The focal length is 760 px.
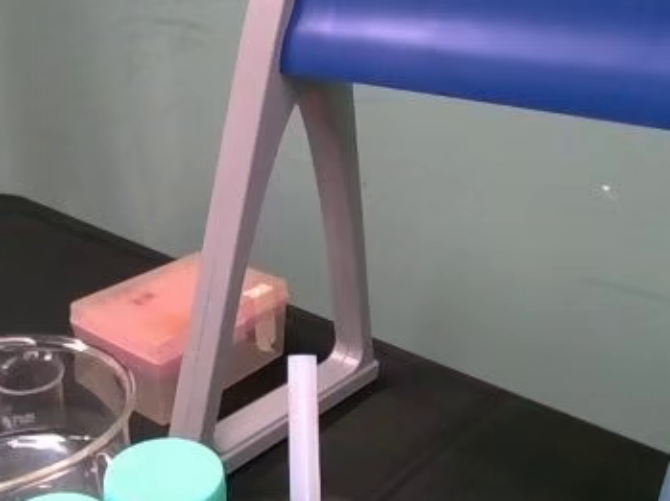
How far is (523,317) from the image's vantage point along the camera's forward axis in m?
0.783

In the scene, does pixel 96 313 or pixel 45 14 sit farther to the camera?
pixel 45 14

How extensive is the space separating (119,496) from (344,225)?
256mm

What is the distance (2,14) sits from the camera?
1.253 metres

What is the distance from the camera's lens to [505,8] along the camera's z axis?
284 millimetres

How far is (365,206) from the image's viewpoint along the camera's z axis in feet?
2.847

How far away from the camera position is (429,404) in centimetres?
46.8

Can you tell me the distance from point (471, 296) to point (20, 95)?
2.978 feet

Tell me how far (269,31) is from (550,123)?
17.00 inches

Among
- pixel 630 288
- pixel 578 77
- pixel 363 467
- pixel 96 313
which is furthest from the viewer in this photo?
pixel 630 288

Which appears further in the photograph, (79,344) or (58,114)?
(58,114)

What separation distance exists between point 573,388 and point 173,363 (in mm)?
487

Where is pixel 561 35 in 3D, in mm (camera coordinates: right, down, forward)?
(78, -75, 273)

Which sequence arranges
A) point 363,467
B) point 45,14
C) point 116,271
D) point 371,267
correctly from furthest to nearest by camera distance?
point 45,14
point 371,267
point 116,271
point 363,467

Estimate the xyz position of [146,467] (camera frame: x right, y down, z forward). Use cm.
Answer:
(-5.4, 6.2, 21.0)

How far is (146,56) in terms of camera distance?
104.2cm

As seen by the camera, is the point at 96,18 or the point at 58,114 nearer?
the point at 96,18

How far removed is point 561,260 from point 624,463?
13.34 inches

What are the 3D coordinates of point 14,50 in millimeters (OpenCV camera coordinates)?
(-557, -348, 1264)

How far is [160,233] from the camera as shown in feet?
3.759

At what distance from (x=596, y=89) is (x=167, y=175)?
0.889 meters

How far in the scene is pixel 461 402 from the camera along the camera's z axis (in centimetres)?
47.2

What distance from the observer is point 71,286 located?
596 mm
